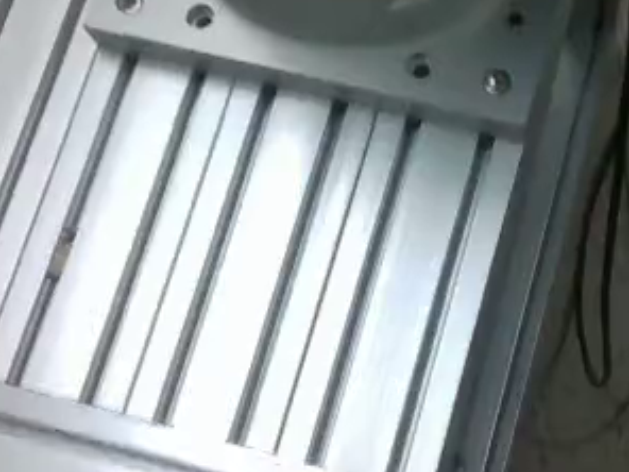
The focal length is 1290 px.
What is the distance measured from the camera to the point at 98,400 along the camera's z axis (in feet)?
1.681

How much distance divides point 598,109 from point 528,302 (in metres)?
0.229

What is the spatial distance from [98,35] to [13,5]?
0.167 feet

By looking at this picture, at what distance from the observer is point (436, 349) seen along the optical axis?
19.49 inches

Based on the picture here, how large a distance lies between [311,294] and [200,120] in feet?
0.289

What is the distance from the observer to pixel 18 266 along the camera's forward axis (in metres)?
0.532

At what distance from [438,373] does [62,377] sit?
5.77 inches

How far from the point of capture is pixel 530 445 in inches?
48.95

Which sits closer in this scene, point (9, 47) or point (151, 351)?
point (151, 351)

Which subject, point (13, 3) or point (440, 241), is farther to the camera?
point (13, 3)

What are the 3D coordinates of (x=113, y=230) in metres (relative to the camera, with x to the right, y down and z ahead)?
(-0.080, -0.002, 0.528)

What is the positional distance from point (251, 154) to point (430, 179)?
0.075 metres

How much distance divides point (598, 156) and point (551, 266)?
156 millimetres

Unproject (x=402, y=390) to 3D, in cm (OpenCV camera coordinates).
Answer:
(3.3, 5.8, 49.0)

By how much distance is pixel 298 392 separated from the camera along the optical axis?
1.634ft

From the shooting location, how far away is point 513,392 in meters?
1.137

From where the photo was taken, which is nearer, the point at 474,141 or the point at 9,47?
the point at 474,141

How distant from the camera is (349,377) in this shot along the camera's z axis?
49.9 cm

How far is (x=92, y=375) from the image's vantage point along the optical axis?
515 mm

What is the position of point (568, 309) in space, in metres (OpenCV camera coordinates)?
(0.251, 0.073, 1.273)

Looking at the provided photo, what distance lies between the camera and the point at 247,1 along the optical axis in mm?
507
